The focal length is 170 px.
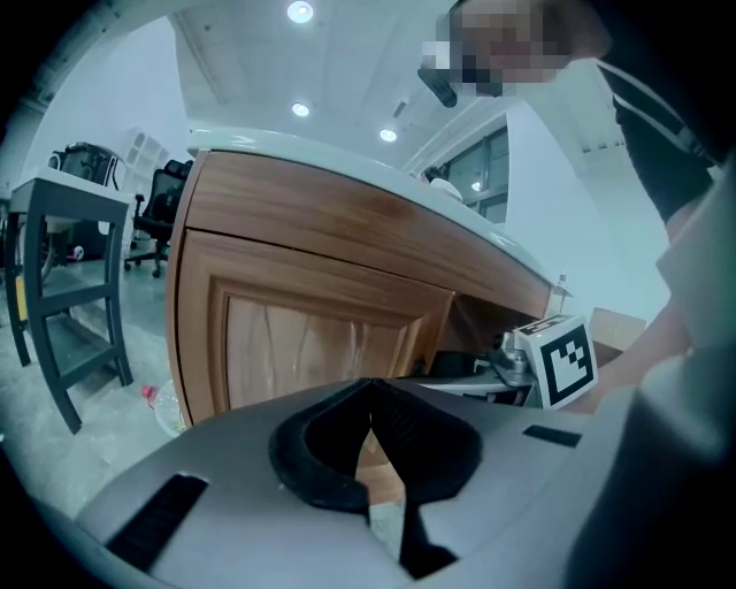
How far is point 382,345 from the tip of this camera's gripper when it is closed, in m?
0.06

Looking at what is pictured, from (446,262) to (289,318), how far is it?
16.5 cm

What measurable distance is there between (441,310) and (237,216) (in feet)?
0.69

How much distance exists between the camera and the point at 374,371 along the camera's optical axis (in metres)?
0.17

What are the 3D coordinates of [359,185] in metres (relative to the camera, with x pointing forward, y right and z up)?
(0.138, -0.009, 0.094)

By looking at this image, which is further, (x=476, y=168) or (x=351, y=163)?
(x=476, y=168)

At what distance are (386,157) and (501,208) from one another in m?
4.22

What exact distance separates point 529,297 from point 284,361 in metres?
0.37

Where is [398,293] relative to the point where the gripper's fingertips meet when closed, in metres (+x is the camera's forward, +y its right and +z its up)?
(0.054, 0.019, 0.053)

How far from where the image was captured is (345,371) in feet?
0.55

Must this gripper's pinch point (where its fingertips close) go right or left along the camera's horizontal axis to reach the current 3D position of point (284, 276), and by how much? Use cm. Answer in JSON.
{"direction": "left", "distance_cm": 7.8}

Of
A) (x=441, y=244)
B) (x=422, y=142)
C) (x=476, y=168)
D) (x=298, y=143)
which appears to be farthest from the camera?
(x=422, y=142)

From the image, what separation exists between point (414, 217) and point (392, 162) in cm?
676.3

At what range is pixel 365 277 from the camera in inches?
6.02

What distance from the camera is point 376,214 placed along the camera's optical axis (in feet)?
0.48

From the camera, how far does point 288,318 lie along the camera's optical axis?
14.5 centimetres

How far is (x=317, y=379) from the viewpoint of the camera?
0.526 feet

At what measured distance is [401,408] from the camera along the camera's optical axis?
78mm

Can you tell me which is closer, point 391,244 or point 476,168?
point 391,244

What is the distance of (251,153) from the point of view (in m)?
0.11

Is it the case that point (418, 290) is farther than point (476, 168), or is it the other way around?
point (476, 168)

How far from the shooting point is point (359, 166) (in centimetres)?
13.4

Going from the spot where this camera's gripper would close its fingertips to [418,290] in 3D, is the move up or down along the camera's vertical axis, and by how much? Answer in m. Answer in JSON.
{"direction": "up", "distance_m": 0.056}

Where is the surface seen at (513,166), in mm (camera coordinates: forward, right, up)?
(2065, 2454, 2182)

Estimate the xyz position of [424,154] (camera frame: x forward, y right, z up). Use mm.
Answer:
(4406, 1690, 4289)

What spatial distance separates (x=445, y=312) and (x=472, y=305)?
48 mm

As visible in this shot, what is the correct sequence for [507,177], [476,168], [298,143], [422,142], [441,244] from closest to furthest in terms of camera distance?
[298,143]
[441,244]
[507,177]
[476,168]
[422,142]
